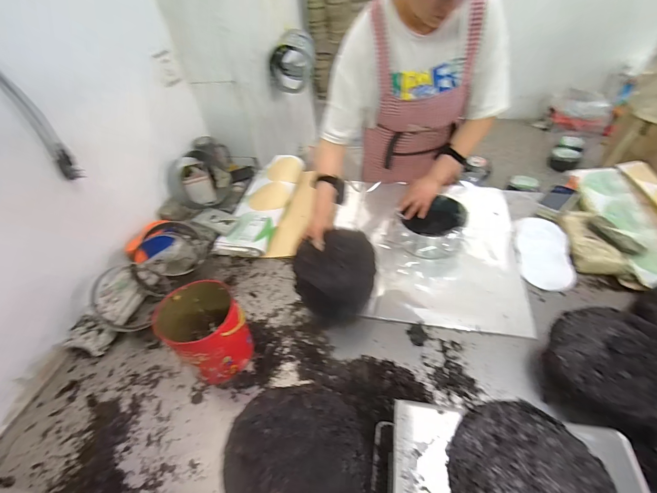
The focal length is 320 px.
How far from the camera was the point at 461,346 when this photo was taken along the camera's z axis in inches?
29.82

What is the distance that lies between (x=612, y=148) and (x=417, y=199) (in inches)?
40.98

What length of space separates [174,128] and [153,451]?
3.145ft

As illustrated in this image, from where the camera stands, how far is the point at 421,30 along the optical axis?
0.747 meters

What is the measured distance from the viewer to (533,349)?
725 mm

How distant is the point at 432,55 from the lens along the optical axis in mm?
797

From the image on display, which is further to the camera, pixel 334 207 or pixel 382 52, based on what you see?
pixel 334 207

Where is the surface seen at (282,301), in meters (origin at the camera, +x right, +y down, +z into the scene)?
(-0.130, 0.156, 0.897)

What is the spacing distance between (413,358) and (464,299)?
23.7cm

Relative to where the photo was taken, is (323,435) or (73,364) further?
(73,364)

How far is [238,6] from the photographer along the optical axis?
1.076 meters

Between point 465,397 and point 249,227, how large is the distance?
0.788 metres

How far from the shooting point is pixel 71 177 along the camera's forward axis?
785 mm

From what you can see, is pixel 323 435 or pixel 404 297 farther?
pixel 404 297

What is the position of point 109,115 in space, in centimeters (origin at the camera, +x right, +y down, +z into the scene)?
(-60.7, -36.4, 88.1)

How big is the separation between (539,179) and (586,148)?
39.4cm

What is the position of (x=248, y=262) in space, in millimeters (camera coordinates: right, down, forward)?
(-257, 51, 1013)

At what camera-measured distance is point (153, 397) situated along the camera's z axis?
731 millimetres

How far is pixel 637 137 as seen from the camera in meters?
1.244

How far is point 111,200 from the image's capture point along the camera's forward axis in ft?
2.978

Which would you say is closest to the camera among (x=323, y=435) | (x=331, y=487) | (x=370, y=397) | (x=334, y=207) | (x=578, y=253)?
(x=331, y=487)

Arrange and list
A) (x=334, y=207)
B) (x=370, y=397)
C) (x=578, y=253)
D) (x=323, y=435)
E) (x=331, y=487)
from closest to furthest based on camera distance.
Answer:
(x=331, y=487), (x=323, y=435), (x=370, y=397), (x=578, y=253), (x=334, y=207)

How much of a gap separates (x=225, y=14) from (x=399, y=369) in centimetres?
119.1
